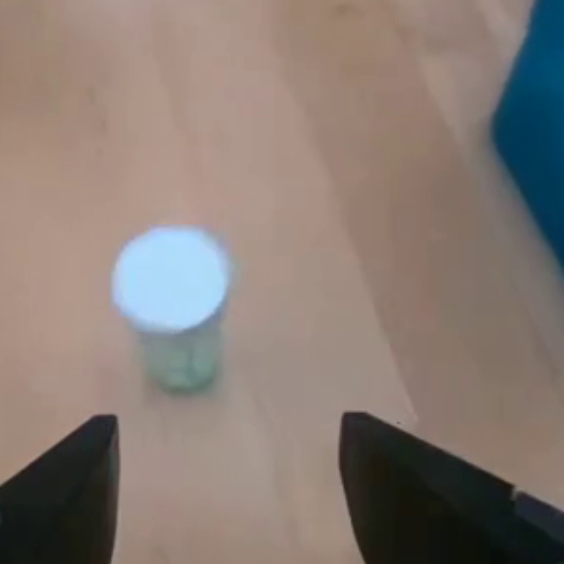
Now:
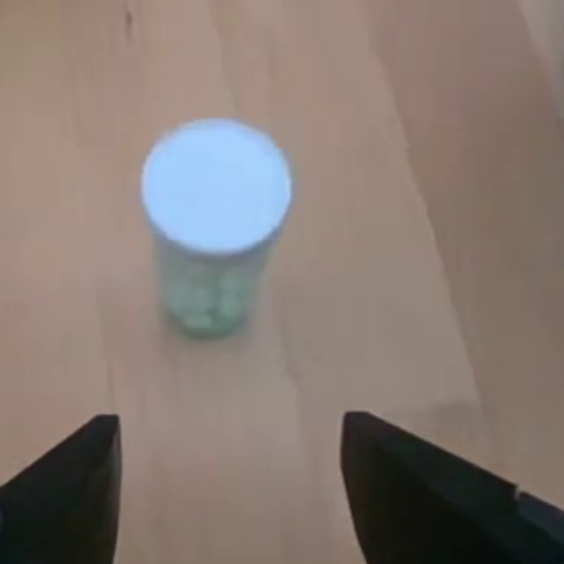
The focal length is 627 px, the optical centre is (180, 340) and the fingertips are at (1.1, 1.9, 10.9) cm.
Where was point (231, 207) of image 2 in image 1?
[185, 294]
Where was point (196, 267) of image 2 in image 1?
[165, 341]
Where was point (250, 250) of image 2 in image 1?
[202, 325]
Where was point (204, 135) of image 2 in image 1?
[161, 240]
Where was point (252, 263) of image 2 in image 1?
[206, 334]
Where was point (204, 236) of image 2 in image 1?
[166, 317]
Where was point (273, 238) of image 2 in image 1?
[219, 314]
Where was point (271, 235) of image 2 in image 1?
[217, 312]
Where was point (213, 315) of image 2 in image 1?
[189, 375]
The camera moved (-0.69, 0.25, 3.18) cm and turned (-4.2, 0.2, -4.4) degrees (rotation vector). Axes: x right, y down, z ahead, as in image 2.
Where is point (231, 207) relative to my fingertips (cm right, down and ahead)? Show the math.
Same point in image 1: (185, 294)
Lens distortion: small
With the camera's turn undone = (185, 294) rotated by (4.2, -0.2, 4.4) degrees = (188, 248)
Parallax in x = 188 − 231 = -43 px
Pixels from centre = 188 − 180 = 8 px
Depth = (focal length × move right − pixels from centre × move ahead) / parallax = (627 × (-0.69) − 8 × 3.18) / (-43) = (-432.63 − 25.44) / (-43) = -458.07 / (-43) = 10.7 cm
Right of the camera = (x − centre x) × depth / focal length = (231 − 180) × 10.7 / 627 = 0.9 cm
Down from the camera = (y − centre y) × depth / focal length = (207 − 340) × 10.7 / 627 = -2.3 cm
Offset = (right, down, depth) − fingertips = (0.9, -2.3, 10.7) − (1.1, 1.9, 10.9) = (-0.2, -4.2, -0.2) cm
Would closing now pinch that exact spot? no
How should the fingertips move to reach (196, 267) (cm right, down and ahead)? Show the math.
Same point in image 1: (165, 341)
Lens distortion: small
With the camera's turn undone = (165, 341) rotated by (4.2, -0.2, 4.4) degrees = (165, 294)
Parallax in x = 165 − 196 = -31 px
Pixels from centre = 165 − 180 = -15 px
Depth = (focal length × move right − pixels from centre × move ahead) / parallax = (627 × (-0.69) − (-15) × 3.18) / (-31) = (-432.63 − (-47.7)) / (-31) = -384.93 / (-31) = 12.4 cm
Right of the camera = (x − centre x) × depth / focal length = (196 − 180) × 12.4 / 627 = 0.3 cm
Down from the camera = (y − centre y) × depth / focal length = (267 − 340) × 12.4 / 627 = -1.4 cm
Offset = (right, down, depth) − fingertips = (0.3, -1.4, 12.4) − (1.1, 1.9, 10.9) = (-0.8, -3.3, 1.5) cm
Would closing now pinch that exact spot? no
